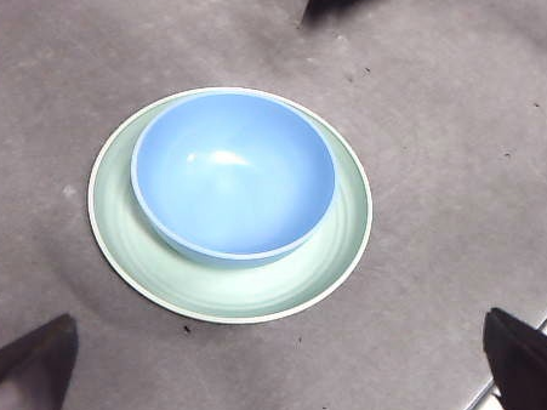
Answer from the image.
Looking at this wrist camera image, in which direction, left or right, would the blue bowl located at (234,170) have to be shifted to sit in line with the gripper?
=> right
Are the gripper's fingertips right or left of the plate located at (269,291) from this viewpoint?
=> right
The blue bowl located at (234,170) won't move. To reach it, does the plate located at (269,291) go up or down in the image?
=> up
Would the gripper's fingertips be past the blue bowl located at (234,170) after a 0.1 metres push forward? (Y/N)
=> N
